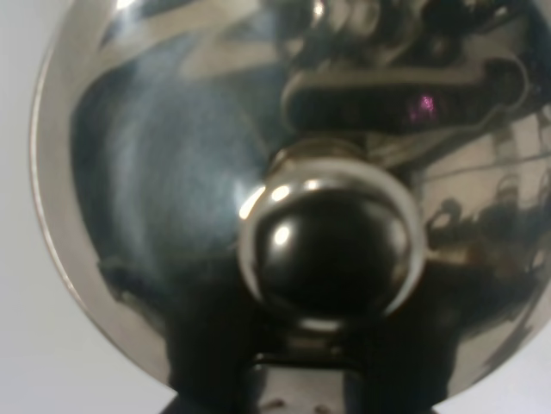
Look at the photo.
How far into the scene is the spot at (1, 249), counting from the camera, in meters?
0.380 meters or so.
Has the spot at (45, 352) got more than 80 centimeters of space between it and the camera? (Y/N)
N
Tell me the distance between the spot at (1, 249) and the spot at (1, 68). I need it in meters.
approx 0.128 meters
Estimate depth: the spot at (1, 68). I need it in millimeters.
I'd estimate 371 millimeters.
